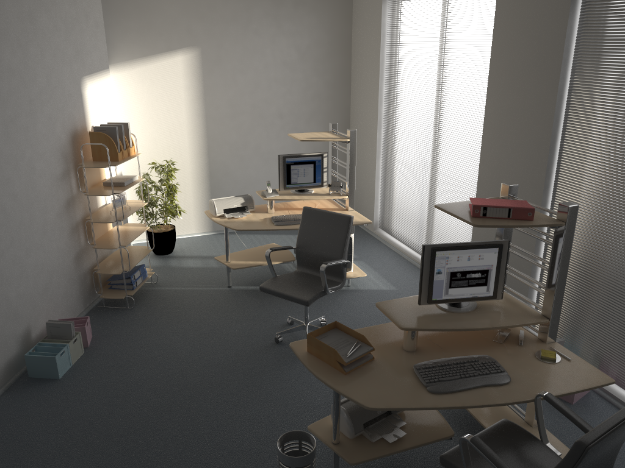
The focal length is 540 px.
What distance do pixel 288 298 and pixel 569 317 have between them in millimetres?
2173

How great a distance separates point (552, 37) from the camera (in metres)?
3.91

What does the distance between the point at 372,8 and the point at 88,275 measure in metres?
4.35

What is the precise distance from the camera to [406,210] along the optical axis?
249 inches

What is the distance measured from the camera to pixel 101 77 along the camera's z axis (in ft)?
17.1

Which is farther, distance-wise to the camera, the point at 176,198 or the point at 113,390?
the point at 176,198

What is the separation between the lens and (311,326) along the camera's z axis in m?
4.59

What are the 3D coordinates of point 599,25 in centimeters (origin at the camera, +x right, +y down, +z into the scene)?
(192, -140, 362)

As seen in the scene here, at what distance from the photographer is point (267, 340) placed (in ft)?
15.0

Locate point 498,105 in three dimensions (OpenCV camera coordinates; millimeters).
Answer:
(1558, -1077, 4538)

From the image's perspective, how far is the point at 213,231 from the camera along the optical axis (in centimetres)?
712

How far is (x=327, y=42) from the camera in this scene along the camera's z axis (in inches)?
271

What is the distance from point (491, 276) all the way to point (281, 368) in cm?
183

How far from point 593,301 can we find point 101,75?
4726mm

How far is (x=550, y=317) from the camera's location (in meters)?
3.09

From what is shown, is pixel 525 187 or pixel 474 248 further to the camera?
pixel 525 187

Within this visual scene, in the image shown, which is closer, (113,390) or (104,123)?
(113,390)

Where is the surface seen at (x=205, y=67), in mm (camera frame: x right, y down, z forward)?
(-1270, -1990, 6453)

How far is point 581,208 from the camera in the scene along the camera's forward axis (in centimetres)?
394

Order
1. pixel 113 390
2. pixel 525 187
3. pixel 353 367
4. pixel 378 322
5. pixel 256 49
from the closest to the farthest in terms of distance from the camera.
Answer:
1. pixel 353 367
2. pixel 113 390
3. pixel 525 187
4. pixel 378 322
5. pixel 256 49

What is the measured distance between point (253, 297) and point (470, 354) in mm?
2740

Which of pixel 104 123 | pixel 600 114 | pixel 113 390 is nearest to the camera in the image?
pixel 600 114

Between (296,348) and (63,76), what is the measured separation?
3.20 meters
